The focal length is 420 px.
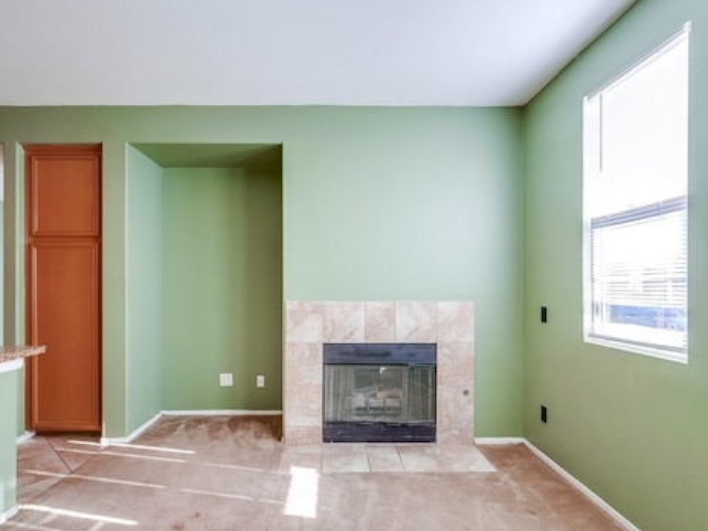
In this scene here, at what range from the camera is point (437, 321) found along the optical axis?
3401 millimetres

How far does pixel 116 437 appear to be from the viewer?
10.4ft

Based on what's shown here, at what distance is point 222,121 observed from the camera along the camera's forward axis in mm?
3368

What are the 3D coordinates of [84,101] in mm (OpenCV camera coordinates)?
(-2100, -1270, 3223)

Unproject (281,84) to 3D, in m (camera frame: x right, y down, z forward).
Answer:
(-0.52, -1.28, 3.04)

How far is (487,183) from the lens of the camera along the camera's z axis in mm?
3479

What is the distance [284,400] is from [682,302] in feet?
8.53

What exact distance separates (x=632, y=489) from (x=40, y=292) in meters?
4.25

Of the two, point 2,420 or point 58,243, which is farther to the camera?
point 58,243

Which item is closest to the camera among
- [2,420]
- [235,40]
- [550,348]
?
[2,420]

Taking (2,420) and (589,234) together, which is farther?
(589,234)

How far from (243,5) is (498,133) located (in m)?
2.19

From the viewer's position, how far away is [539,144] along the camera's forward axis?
3.24m

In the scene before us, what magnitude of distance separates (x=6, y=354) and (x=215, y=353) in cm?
205

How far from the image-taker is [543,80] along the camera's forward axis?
308cm

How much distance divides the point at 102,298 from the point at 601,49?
3.79 m

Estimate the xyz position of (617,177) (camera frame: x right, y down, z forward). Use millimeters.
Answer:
(1446, -477, 2423)

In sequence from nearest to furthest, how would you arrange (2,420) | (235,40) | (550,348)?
(2,420) < (235,40) < (550,348)

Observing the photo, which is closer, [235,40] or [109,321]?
[235,40]

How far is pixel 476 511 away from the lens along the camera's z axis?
232 cm

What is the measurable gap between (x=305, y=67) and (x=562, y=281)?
2223 millimetres

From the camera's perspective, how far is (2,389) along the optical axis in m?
2.05

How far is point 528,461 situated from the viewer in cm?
303
